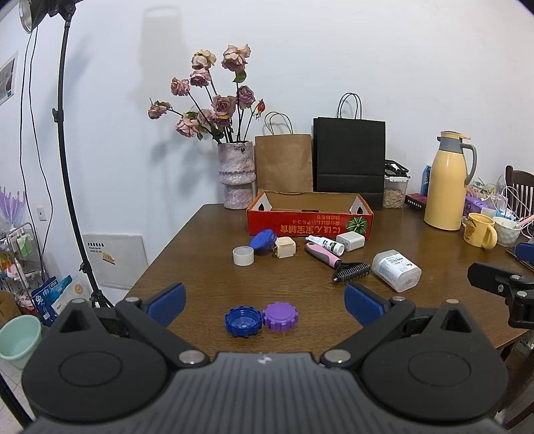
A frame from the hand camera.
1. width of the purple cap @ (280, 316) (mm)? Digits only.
50
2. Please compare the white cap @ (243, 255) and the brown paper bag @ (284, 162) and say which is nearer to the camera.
white cap
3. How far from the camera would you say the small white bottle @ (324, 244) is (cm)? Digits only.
54.2
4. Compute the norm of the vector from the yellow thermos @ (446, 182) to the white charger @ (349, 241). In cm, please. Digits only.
39.2
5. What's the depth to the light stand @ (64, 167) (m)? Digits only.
0.621
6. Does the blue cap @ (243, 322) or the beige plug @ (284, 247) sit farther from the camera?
beige plug
